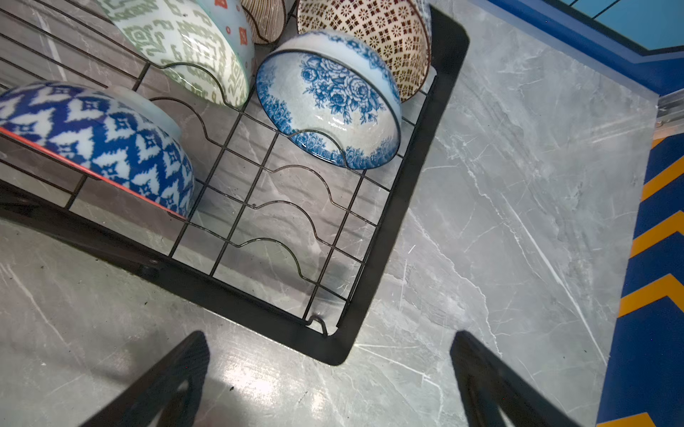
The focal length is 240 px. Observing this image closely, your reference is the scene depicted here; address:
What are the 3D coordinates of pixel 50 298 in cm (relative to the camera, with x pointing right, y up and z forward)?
(-25.0, -7.6, 21.2)

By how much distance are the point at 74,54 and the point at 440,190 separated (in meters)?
0.389

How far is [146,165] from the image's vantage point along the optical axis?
0.141 meters

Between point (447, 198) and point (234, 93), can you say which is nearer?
point (234, 93)

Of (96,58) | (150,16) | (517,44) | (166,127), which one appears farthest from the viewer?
(517,44)

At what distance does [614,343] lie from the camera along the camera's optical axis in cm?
30.2

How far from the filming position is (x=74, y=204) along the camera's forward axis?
8.68 inches

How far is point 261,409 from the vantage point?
0.231m

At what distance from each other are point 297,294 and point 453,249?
0.176 metres

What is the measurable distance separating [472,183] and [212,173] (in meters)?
0.283

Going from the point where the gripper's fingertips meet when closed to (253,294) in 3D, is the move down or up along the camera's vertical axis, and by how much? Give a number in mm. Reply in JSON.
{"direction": "down", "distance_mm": 31}

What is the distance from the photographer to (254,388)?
0.231m

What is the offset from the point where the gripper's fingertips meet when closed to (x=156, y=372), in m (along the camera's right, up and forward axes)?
(-0.050, 0.006, -0.025)

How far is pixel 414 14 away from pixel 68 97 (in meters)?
0.210

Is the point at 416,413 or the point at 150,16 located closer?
the point at 150,16

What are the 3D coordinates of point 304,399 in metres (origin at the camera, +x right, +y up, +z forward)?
(-0.028, -0.179, 0.237)

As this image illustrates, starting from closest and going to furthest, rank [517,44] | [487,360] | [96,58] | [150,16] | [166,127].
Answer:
[487,360] < [166,127] < [150,16] < [96,58] < [517,44]

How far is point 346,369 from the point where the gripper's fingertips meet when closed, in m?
0.184

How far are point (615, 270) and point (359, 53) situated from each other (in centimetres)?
39.9

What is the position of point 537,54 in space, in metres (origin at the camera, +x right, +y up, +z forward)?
(0.258, 0.180, 0.304)

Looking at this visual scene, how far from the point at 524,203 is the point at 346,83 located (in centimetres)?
24.8

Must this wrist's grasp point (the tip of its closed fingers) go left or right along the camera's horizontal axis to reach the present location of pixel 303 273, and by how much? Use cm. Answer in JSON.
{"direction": "left", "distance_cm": 2.9}

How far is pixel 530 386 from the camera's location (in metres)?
0.068

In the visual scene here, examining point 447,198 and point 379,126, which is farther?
point 447,198

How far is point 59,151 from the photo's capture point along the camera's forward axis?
0.115m

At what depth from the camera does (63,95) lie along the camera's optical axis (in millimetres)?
126

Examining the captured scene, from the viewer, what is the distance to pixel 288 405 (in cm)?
23.5
